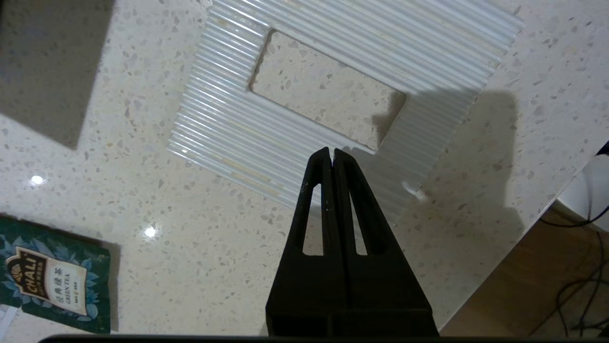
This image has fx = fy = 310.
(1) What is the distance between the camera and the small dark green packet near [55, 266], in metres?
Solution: The depth is 0.189 metres.
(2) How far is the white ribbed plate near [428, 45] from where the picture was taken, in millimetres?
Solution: Roughly 140 millimetres from the viewpoint.
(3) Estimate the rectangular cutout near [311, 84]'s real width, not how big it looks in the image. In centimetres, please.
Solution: Close to 2.9 centimetres.
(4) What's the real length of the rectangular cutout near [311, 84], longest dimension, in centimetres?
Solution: It's about 6.9 centimetres long.
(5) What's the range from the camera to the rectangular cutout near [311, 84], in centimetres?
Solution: About 14.8 centimetres from the camera.
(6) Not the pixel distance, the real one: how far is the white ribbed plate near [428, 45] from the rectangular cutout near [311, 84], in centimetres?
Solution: About 5.5 centimetres, straight-line.
